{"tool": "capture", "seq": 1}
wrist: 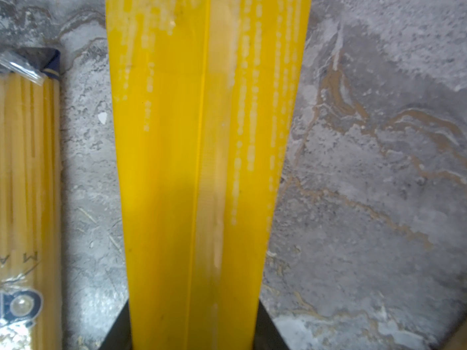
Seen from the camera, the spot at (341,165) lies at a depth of 5.0 inches.
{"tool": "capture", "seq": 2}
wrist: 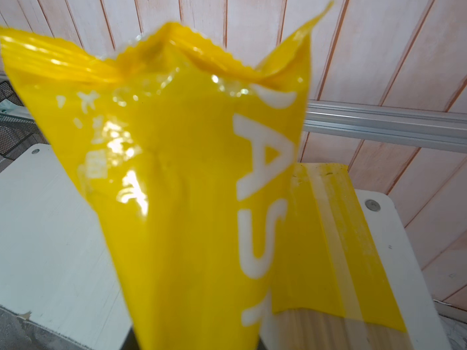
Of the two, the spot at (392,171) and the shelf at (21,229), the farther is the spot at (392,171).
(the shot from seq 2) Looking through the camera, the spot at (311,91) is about 13.8 inches away.
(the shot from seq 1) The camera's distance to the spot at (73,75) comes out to 4.0 inches.
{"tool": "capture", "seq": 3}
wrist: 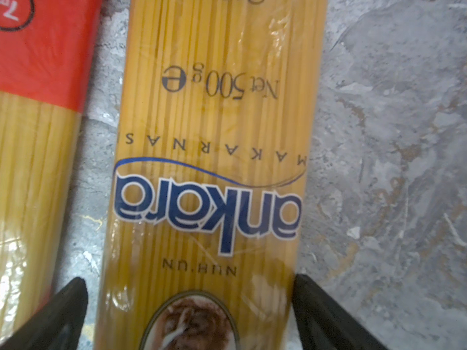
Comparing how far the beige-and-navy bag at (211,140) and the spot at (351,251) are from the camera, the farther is the spot at (351,251).
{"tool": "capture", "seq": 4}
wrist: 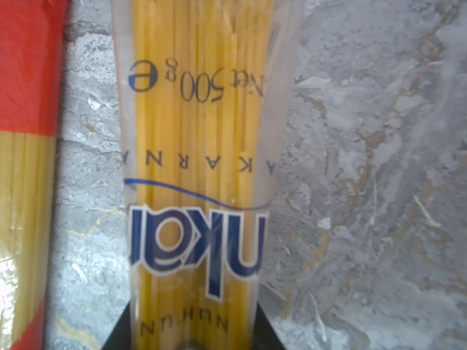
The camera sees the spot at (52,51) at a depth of 3.5 inches.
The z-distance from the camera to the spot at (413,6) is 4.7 inches.
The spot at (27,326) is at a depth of 3.7 inches.
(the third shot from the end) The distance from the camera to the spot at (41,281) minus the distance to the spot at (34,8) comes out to -5.9 inches.
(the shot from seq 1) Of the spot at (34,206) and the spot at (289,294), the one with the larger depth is the spot at (289,294).
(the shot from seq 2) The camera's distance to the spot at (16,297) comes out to 6.8 inches.
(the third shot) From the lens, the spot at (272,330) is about 3.7 inches away.
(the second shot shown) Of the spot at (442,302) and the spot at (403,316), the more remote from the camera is the spot at (442,302).
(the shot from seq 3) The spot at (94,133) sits 3.8 inches from the camera.
